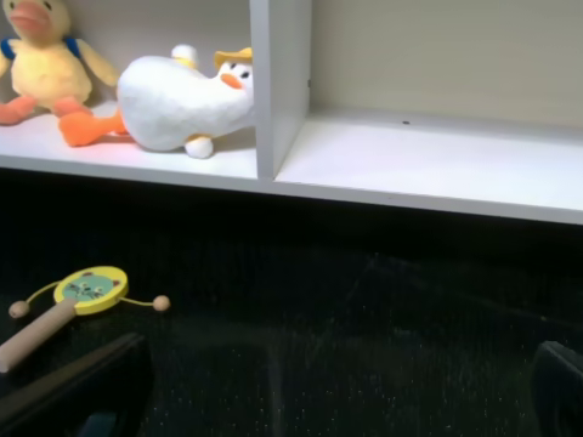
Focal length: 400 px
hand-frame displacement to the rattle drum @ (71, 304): left 204 millimeters, down 118 millimeters, forward 152 millimeters
